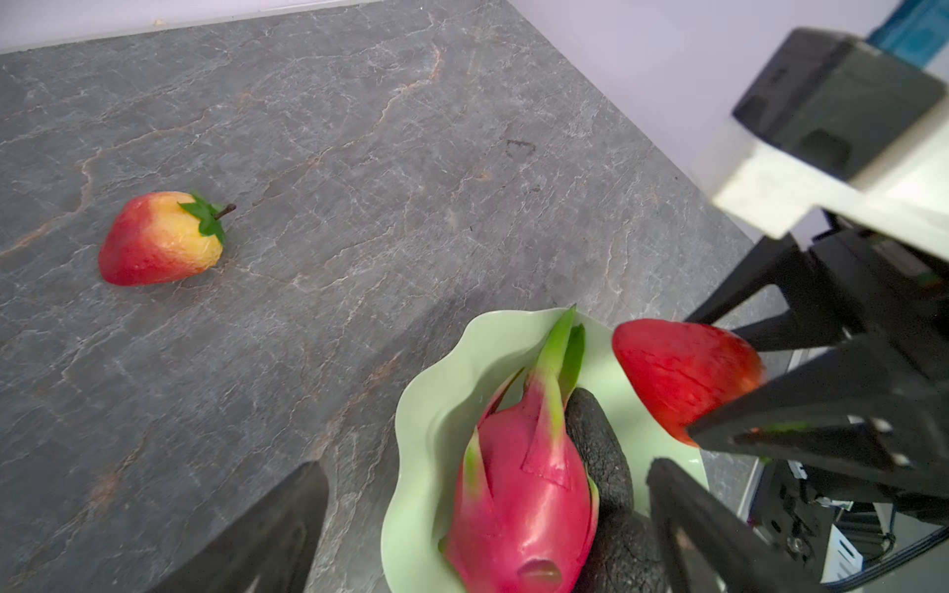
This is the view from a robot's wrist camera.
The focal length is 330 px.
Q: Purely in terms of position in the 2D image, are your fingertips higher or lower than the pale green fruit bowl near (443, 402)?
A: Lower
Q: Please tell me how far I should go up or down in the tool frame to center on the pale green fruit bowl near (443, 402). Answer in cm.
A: down: 8.2
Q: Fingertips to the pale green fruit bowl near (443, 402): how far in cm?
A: 14.4
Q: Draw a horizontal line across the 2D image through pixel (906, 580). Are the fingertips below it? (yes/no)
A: No
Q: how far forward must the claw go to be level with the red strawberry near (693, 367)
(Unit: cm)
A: 6.4
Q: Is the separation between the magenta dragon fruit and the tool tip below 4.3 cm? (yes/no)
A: No
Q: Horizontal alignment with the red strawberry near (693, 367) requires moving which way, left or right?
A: right
